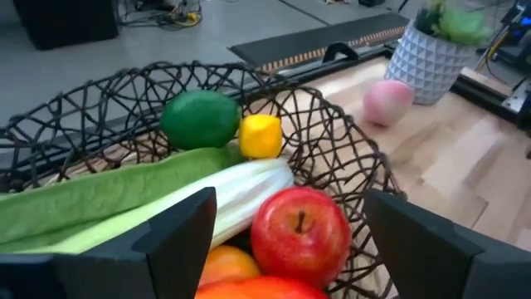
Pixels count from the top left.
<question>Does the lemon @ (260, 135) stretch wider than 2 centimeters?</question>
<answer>Yes.</answer>
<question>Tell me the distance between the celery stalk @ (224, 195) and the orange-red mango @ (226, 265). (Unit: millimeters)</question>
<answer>Close to 57 millimeters.</answer>
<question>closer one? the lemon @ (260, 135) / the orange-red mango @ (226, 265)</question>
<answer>The orange-red mango.</answer>
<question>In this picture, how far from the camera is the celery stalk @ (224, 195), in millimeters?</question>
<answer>233 millimeters or so.</answer>
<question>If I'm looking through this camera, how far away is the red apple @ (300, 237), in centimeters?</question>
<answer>Roughly 20.0 centimeters from the viewpoint.</answer>
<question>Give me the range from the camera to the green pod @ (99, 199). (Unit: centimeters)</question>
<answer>It's roughly 18.1 centimeters from the lens.</answer>
